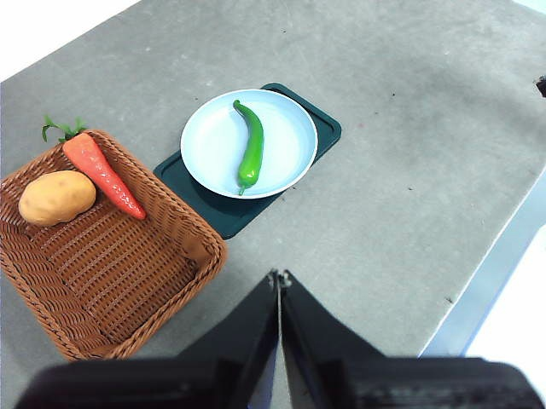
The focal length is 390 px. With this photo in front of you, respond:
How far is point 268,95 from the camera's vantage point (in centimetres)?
62.8

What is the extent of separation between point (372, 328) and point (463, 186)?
0.828 feet

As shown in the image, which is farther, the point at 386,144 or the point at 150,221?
the point at 386,144

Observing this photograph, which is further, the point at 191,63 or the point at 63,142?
the point at 191,63

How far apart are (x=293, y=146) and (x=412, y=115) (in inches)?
8.00

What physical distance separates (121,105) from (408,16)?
558 millimetres

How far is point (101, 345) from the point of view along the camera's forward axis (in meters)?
0.43

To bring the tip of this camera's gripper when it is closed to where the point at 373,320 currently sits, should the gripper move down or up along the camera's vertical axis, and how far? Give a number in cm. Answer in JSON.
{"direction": "down", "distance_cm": 11.1}

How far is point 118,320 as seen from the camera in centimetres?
45.3

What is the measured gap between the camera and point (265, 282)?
11.8cm

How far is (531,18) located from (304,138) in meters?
0.54

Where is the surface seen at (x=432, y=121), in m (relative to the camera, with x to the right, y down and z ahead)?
(0.245, -0.134, 0.620)

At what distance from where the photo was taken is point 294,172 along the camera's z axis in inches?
22.29

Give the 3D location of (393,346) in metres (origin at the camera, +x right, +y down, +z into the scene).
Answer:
(0.132, 0.163, 0.449)

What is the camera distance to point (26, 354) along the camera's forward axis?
1.469 ft

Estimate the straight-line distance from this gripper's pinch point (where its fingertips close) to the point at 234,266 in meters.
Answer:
0.38

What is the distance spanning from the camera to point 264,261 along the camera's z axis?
0.50 m

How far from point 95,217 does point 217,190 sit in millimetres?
165

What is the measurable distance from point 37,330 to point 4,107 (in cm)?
39.8

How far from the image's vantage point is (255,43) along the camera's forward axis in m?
0.72

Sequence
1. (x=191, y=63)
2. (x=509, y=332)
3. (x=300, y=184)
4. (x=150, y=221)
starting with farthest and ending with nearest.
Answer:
(x=191, y=63)
(x=300, y=184)
(x=150, y=221)
(x=509, y=332)

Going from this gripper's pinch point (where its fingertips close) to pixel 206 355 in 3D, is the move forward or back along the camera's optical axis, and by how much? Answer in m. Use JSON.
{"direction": "back", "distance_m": 0.054}

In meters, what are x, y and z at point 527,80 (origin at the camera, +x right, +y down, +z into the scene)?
(0.423, -0.213, 0.663)

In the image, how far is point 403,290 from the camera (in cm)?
48.1

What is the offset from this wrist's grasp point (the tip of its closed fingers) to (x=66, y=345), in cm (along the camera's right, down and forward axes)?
(-21.5, 11.5, 26.0)

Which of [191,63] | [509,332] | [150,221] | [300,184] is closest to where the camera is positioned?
[509,332]

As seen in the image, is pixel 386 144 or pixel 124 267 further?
pixel 386 144
